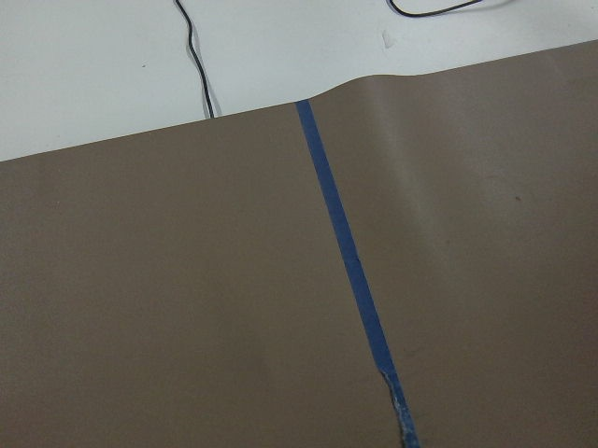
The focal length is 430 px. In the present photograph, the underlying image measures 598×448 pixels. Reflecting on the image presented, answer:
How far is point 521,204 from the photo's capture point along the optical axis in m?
0.291

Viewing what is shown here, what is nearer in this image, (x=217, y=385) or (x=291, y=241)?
(x=217, y=385)

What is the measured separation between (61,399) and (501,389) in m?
0.251

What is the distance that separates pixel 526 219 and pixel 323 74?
272mm

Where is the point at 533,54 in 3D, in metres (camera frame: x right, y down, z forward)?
(0.184, -0.136, 0.341)

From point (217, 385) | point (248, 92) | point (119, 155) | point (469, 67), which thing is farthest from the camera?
point (248, 92)

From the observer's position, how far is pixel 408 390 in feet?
0.810

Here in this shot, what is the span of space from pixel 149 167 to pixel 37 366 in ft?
0.467

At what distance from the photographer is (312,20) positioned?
1.647ft

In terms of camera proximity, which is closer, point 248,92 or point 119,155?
point 119,155

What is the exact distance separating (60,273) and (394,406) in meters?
0.220

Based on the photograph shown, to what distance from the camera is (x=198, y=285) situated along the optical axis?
273 mm

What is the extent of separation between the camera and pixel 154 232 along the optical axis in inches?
11.27

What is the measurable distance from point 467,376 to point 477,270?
0.065 m

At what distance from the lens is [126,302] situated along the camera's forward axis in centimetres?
26.9

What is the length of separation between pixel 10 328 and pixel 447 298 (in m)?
0.267

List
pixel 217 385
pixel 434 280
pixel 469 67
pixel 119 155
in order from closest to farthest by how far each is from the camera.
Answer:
1. pixel 217 385
2. pixel 434 280
3. pixel 119 155
4. pixel 469 67

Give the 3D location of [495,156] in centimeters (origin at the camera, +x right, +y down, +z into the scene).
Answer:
(13.8, -4.9, 30.5)

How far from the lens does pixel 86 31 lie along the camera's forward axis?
497mm

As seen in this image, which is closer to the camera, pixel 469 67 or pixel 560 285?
pixel 560 285

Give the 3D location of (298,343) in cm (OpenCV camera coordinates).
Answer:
(-0.1, 6.9, 25.8)

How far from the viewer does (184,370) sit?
0.830 ft

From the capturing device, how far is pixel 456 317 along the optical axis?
26.2cm
